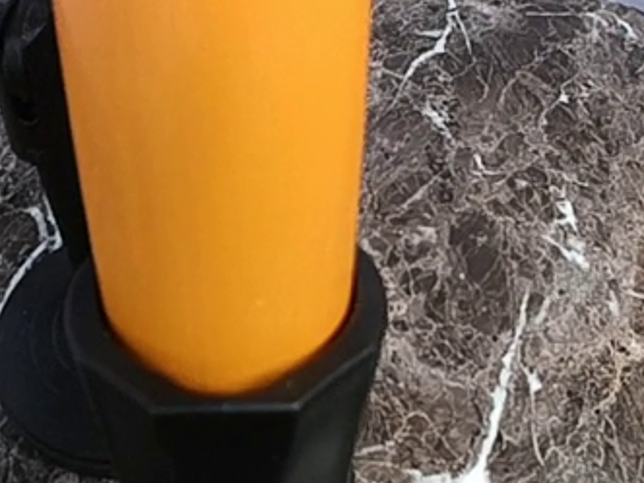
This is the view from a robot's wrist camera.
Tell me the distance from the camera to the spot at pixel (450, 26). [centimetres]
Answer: 42.9
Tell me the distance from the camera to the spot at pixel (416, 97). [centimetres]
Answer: 38.0
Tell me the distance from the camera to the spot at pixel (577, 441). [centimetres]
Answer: 26.6
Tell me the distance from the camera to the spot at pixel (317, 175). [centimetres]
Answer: 6.5
